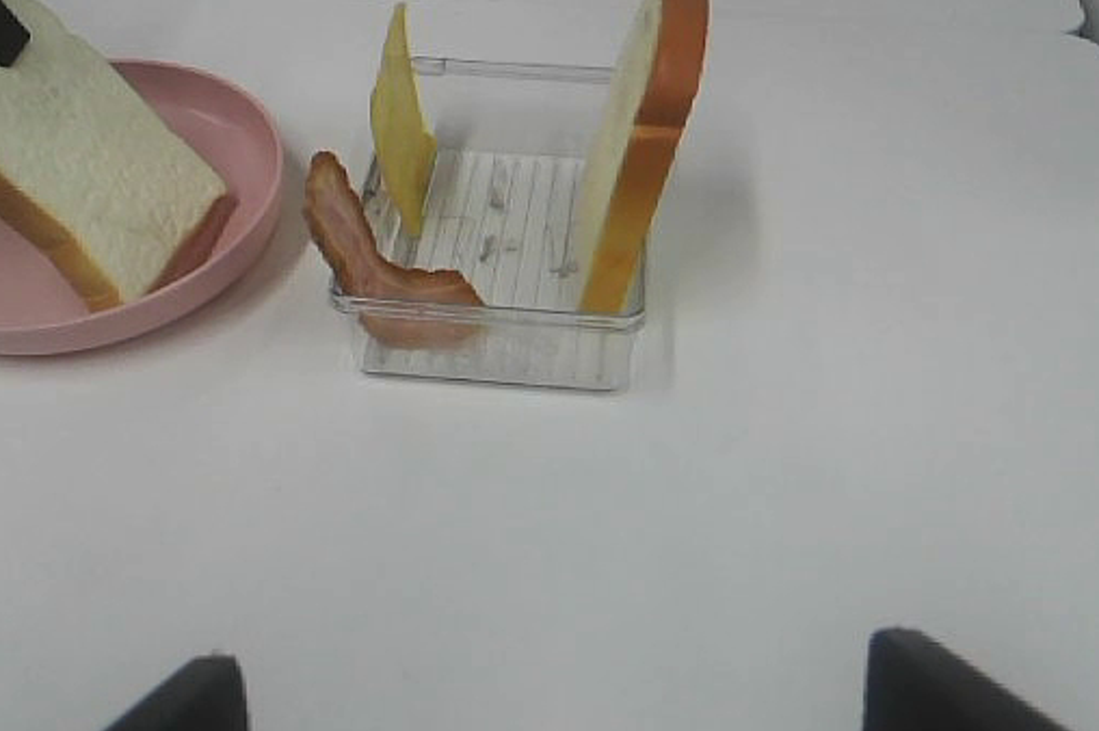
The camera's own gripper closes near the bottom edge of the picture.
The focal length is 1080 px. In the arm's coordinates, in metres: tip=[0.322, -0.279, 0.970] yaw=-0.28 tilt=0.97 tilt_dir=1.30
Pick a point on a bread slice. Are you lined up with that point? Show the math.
Bread slice: at (48, 139)
Spot straight below the gripper: below the picture
Error right in the picture ≈ -0.204 m
Error up in the picture ≈ 0.327 m
Picture right, in the arm's axes = (cos(yaw), sin(yaw)) = (cos(-0.28), sin(-0.28)) = (0.961, -0.276)
Picture up, in the arm's axes = (-sin(yaw), cos(yaw)) = (0.276, 0.961)
Move = error right · picture right + error up · picture up = -0.204 · (0.961, -0.276) + 0.327 · (0.276, 0.961) = (-0.106, 0.371) m
Goal = tip + move = (0.322, -0.279) + (-0.106, 0.371) = (0.216, 0.092) m
Distance to move = √((-0.106)² + 0.371²) = 0.386 m
Lined up (within 0.02 m)? 0.386 ≥ 0.02, so no
